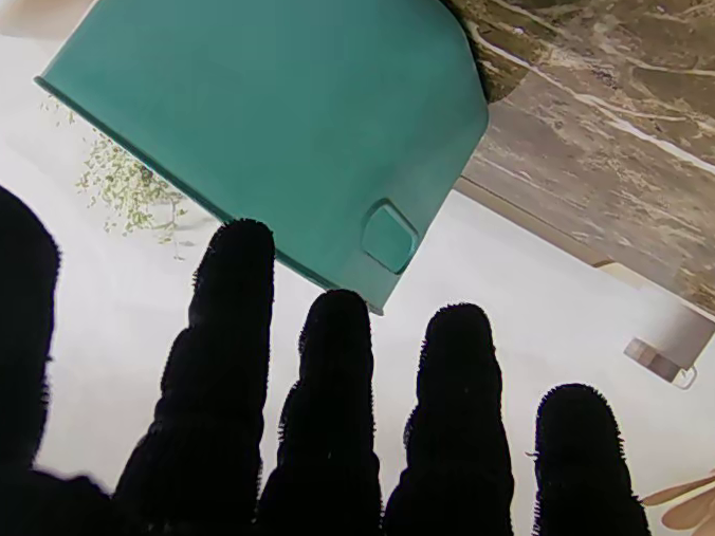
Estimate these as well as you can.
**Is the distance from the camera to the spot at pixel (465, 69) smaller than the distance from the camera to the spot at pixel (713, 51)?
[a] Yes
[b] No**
b

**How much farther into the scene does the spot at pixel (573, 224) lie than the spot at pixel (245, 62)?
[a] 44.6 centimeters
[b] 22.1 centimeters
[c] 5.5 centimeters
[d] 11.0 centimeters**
b

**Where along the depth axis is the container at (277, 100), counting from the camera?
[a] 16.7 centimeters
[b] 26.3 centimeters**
b

